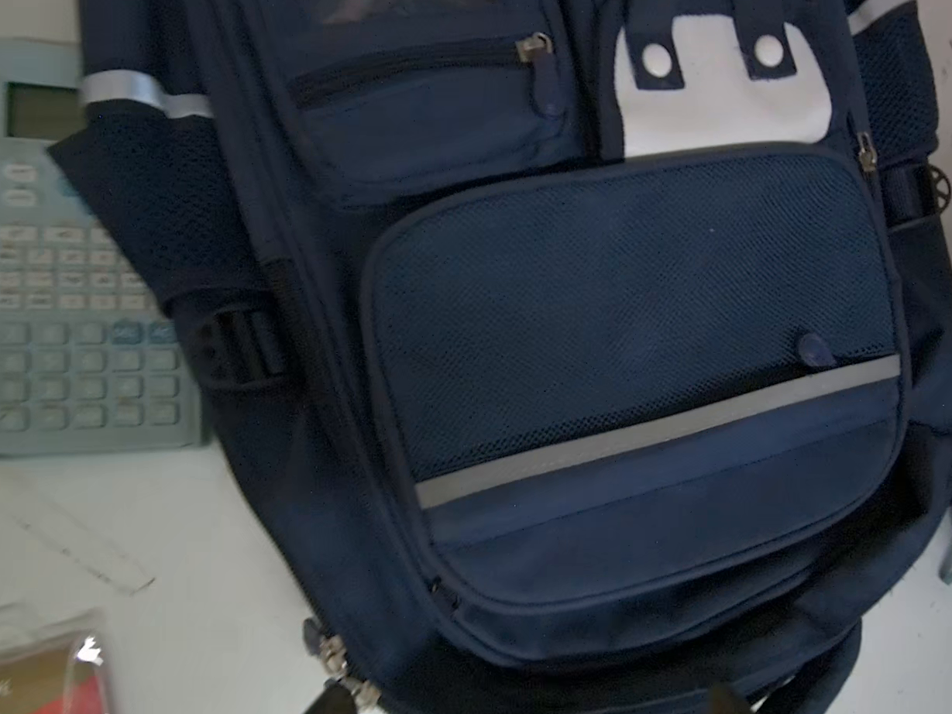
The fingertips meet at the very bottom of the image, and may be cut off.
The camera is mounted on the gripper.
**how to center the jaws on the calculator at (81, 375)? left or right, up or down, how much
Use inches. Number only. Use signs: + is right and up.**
[-7.4, 0.2]

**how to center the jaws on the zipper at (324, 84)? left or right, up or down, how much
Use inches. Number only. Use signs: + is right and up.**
[-3.1, 4.1]

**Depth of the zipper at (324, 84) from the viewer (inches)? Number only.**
7.7

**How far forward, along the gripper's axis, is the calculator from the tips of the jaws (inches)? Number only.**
5.5

